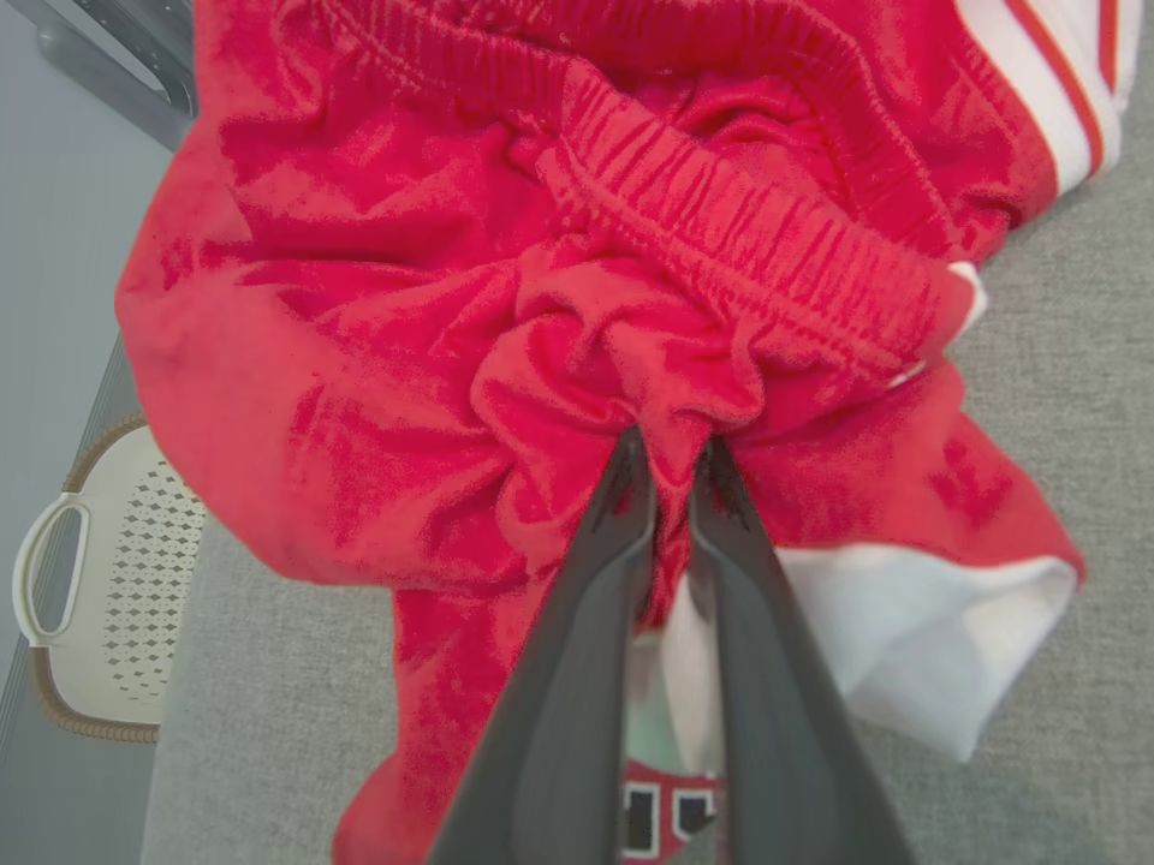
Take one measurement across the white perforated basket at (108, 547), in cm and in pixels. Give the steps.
Physical size: about 23.8 cm
Endpoints: (68, 729), (137, 420)
Apparent size = sqrt((137 - 68)^2 + (729 - 420)^2) = 317 px
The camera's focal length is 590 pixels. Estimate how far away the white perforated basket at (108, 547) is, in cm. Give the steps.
Depth = focal length * physical size / apparent size = 590 * 23.8 / 317 = 44.3 cm
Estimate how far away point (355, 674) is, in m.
0.14
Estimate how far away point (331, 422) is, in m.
0.12
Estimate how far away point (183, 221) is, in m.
0.15
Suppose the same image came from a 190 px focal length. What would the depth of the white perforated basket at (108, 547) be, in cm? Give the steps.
Depth = focal length * physical size / apparent size = 190 * 23.8 / 317 = 14.3 cm
